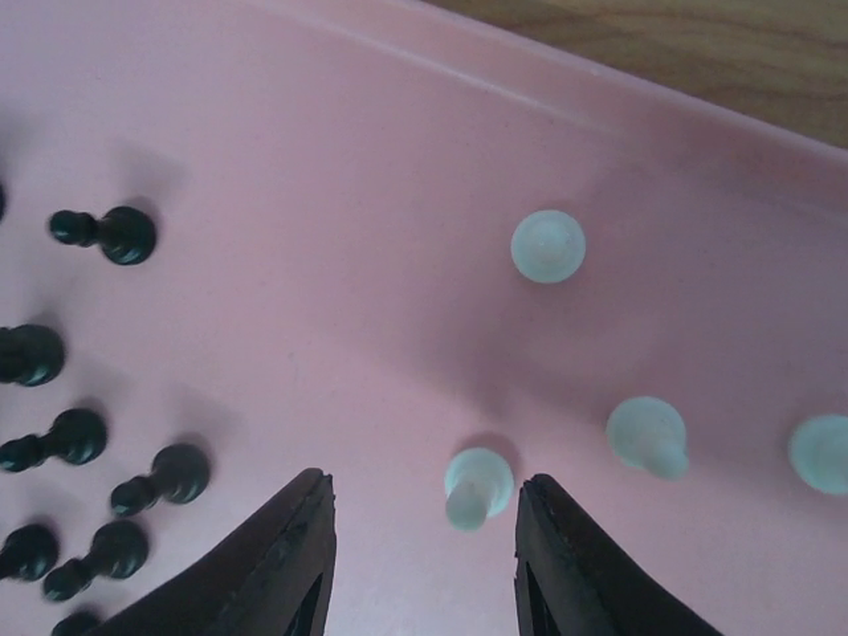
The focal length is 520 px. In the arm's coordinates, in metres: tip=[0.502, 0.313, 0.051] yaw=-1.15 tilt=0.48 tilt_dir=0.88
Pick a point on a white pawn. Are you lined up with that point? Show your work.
White pawn: pixel (645, 429)
Spot straight below the gripper: (452, 466)
Gap right in the image: about 0.040 m
Gap up in the image: about 0.012 m
Image right, in the arm's axes = (cos(yaw), sin(yaw)) = (cos(-1.15), sin(-1.15)) = (0.408, -0.913)
Image up, in the arm's axes = (-sin(yaw), cos(yaw)) = (0.913, 0.408)
Move = gap right * image right + gap up * image up = 0.040 * (0.408, -0.913) + 0.012 * (0.913, 0.408) = (0.027, -0.032) m
Goal = tip + move = (0.502, 0.313) + (0.027, -0.032) = (0.529, 0.281) m
Length of the move = sqrt(0.027^2 + (-0.032)^2) = 0.042 m
Lined up (within 0.02 m)? 0.042 >= 0.02, so no
